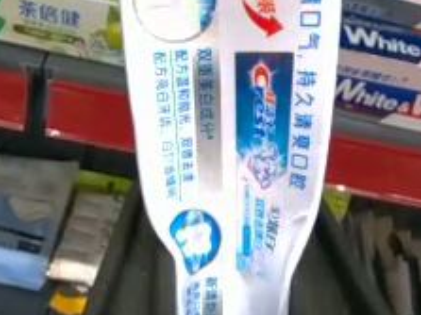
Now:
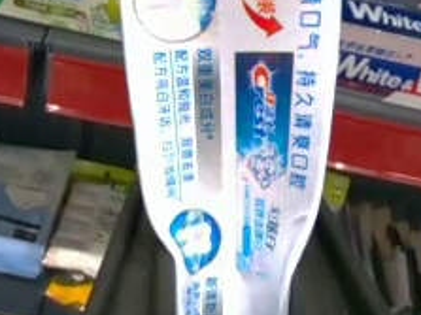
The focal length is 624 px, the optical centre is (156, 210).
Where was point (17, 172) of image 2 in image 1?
[21, 183]
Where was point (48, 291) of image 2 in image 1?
[52, 302]
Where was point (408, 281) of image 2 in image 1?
[410, 291]
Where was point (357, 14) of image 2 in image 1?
[353, 39]
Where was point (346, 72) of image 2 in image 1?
[343, 94]
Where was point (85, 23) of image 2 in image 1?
[84, 49]
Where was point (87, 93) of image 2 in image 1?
[87, 117]
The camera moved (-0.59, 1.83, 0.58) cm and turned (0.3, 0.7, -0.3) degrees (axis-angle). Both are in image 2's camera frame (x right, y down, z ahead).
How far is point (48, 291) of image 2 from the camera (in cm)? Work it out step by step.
Match in image 1: (52, 302)
Lens distortion: small
With the camera's turn undone = (52, 302) rotated by (-0.3, -0.7, 0.3) degrees = (44, 305)
Parallax in y = 305 - 291 = 14 px
Pixels from centre = 305 - 210 = 95 px
Depth = (focal length · move down - pixels from centre · move ahead) / parallax = (624 · 1.83 - 95 · 0.58) / 14 = (1141.92 - 55.1) / 14 = 1086.82 / 14 = 77.6 cm
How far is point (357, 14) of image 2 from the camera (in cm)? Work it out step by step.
Match in image 1: (353, 39)
Lens distortion: small
With the camera's turn undone = (353, 39) rotated by (-0.3, -0.7, 0.3) degrees = (345, 44)
Parallax in y = 44 - 14 = 30 px
Pixels from centre = 44 - 210 = -166 px
Depth = (focal length · move down - pixels from centre · move ahead) / parallax = (624 · 1.83 - (-166) · 0.58) / 30 = (1141.92 - (-96.28)) / 30 = 1238.2 / 30 = 41.3 cm
